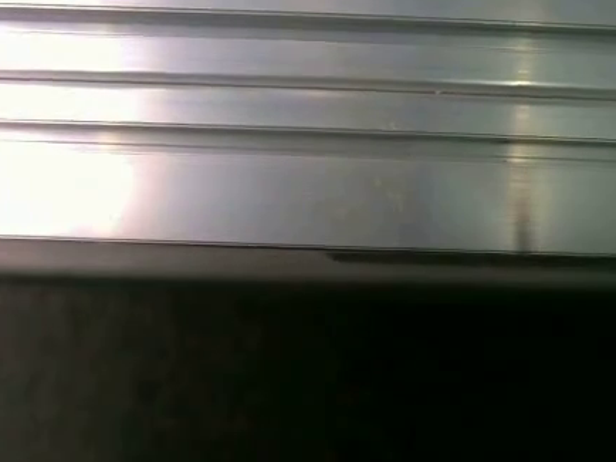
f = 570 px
The z-distance from the camera to the spot at pixel (188, 115) is 19.7 centimetres.
Measured from the camera, the spot at pixel (202, 3) is 19.5 centimetres away.
Relative to the camera, the spot at pixel (84, 231) sits at a depth of 19.8 centimetres.
The distance separating the spot at pixel (84, 231) and the spot at pixel (188, 115) is roughly 5.4 centimetres.
The camera is separated from the spot at pixel (75, 148) by 19.8 centimetres.
The spot at pixel (507, 194) appears at a camera distance of 19.7 centimetres.
The spot at pixel (216, 124) lies at roughly 19.7 centimetres from the camera.
